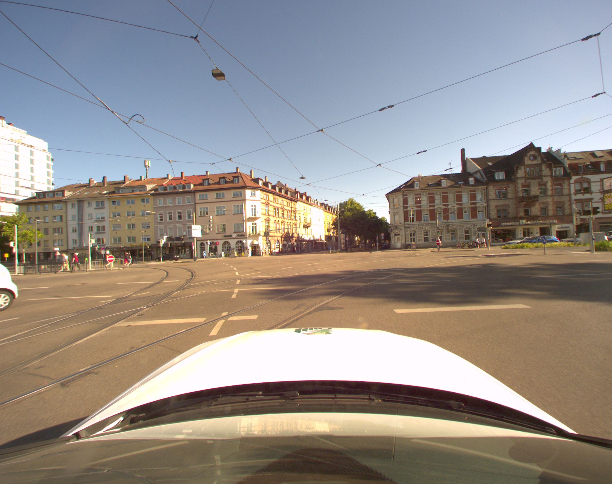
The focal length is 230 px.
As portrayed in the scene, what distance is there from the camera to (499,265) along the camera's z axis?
11622 mm

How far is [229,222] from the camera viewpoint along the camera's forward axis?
1892 inches

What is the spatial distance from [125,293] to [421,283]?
35.3ft

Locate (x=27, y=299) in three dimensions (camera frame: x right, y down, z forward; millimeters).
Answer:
(-8503, 1736, 6880)

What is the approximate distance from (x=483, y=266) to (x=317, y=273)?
326 inches

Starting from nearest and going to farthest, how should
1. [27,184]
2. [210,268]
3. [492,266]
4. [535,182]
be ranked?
[492,266], [210,268], [535,182], [27,184]

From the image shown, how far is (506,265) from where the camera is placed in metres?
11.4

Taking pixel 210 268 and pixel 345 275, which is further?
pixel 210 268

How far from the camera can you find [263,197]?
50323mm

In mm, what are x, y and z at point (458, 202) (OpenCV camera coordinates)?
(27980, -7116, 43244)

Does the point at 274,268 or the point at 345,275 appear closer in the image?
the point at 345,275

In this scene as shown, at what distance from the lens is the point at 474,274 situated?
930 centimetres

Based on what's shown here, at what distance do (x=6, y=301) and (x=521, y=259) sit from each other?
22.4 m

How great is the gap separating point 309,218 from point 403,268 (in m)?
62.4

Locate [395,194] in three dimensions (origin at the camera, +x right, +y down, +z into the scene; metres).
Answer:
(16.98, -8.99, 45.68)

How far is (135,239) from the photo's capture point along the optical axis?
5037 centimetres

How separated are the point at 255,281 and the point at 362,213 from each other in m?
49.7

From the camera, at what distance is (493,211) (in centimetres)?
4254

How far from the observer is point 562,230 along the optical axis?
42.3m

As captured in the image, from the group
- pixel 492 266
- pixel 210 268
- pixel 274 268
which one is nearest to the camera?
pixel 492 266

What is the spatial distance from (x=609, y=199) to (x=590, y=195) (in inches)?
1452

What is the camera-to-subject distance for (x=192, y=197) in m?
49.2

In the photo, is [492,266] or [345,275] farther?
[492,266]
